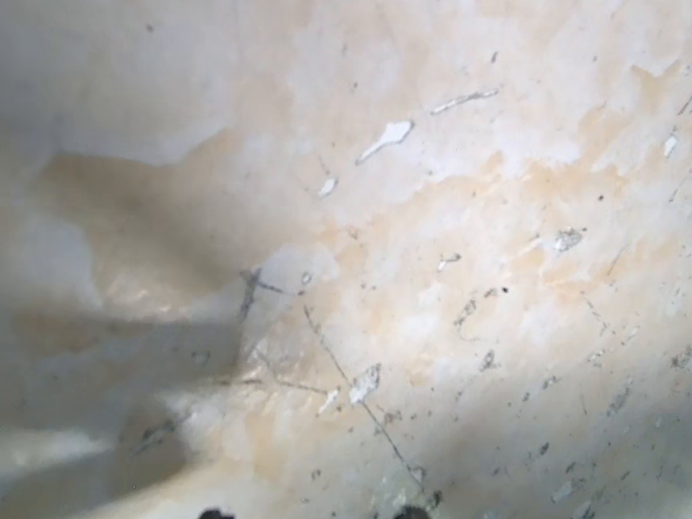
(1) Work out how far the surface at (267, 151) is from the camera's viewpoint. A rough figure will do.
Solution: Depth: 0.10m.
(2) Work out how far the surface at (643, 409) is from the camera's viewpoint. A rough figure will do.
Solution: Depth: 0.25m.
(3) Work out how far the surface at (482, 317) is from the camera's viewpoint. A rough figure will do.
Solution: Depth: 0.15m.
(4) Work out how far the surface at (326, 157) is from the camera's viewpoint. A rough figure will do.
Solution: Depth: 0.10m.
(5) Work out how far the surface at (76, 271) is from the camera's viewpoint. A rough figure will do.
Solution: Depth: 0.08m.
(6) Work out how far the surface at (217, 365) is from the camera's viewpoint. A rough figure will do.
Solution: Depth: 0.10m.
